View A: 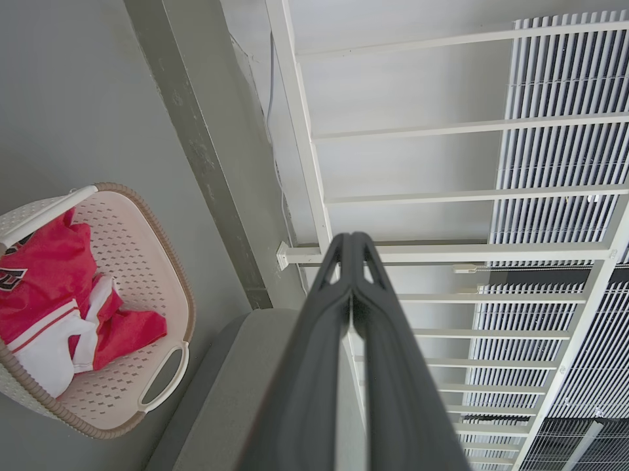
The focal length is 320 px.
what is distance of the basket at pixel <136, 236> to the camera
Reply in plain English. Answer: From the lens, the basket at pixel <136, 236> is about 464 mm away.
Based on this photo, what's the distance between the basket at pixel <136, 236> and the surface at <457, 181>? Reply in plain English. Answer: As the crow flies, the basket at pixel <136, 236> to the surface at <457, 181> is 930 mm.
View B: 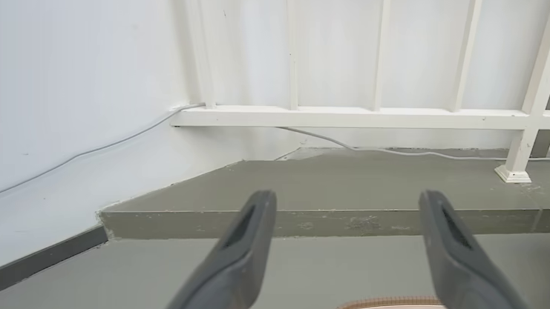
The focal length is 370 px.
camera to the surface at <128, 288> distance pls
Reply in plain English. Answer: The camera depth at the surface at <128, 288> is 728 mm.
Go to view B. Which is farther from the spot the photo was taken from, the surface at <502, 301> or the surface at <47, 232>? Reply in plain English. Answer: Of the surface at <502, 301> and the surface at <47, 232>, the one farther from the camera is the surface at <47, 232>.
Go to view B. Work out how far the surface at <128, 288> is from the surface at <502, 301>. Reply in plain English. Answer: The real-world distance between the surface at <128, 288> and the surface at <502, 301> is approximately 781 mm.
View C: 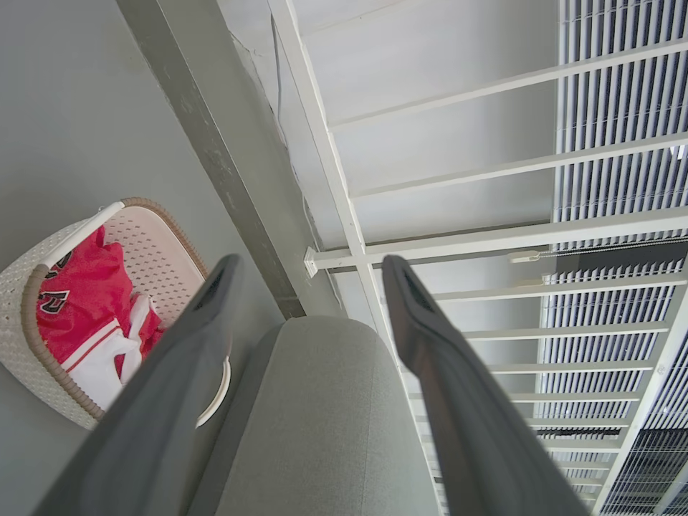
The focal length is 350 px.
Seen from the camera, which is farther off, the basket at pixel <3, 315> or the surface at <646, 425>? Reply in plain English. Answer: Of the basket at pixel <3, 315> and the surface at <646, 425>, the more remote from the camera is the surface at <646, 425>.
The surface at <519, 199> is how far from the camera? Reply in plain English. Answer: From the viewpoint of this photo, the surface at <519, 199> is 1094 mm away.
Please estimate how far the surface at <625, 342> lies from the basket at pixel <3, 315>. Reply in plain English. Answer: Measured in 3D, the distance from the surface at <625, 342> to the basket at pixel <3, 315> is 1456 mm.
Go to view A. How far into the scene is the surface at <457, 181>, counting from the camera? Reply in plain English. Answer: The range from the camera to the surface at <457, 181> is 1019 mm.
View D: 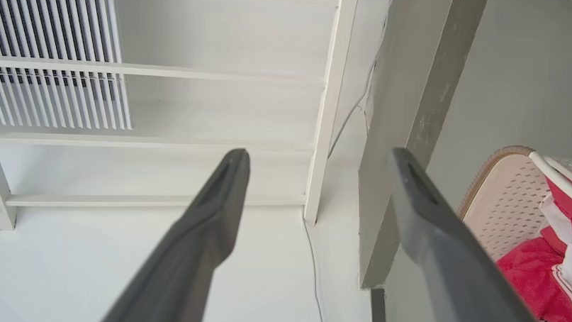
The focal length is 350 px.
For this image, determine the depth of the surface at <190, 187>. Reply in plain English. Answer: In camera coordinates, the surface at <190, 187> has a depth of 1049 mm.
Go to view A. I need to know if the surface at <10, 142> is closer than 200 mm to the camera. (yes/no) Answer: No.
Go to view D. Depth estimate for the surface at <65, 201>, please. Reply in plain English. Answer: Measured from the camera, the surface at <65, 201> is 962 mm away.
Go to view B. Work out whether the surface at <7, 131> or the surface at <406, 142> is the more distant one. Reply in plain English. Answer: Measured from the camera, the farther of the surface at <7, 131> and the surface at <406, 142> is the surface at <406, 142>.
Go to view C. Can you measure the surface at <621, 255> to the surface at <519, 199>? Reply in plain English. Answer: Going straight from the surface at <621, 255> to the surface at <519, 199> covers 290 mm.
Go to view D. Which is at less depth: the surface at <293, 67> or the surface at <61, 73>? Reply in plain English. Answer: Out of the surface at <293, 67> and the surface at <61, 73>, closest to the camera is the surface at <61, 73>.
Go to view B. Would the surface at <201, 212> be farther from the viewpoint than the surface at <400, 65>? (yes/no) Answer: No.
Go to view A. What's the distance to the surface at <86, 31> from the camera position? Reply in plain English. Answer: In camera coordinates, the surface at <86, 31> has a depth of 498 mm.
